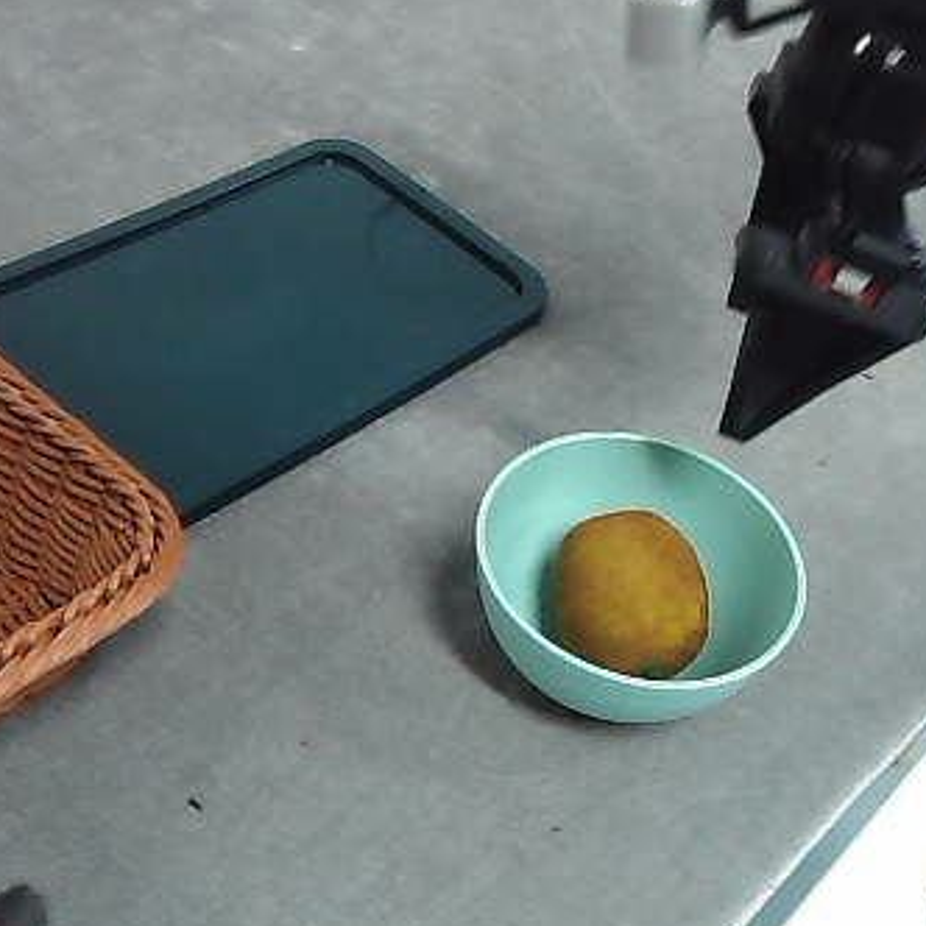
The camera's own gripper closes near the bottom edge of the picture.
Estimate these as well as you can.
Side of the teal bowl seen at 581,475 with respect to the end effector: left or right?
Right
how much further does the gripper need to advance to be level with the teal bowl seen at 581,475
A rough figure will do.
About 37cm
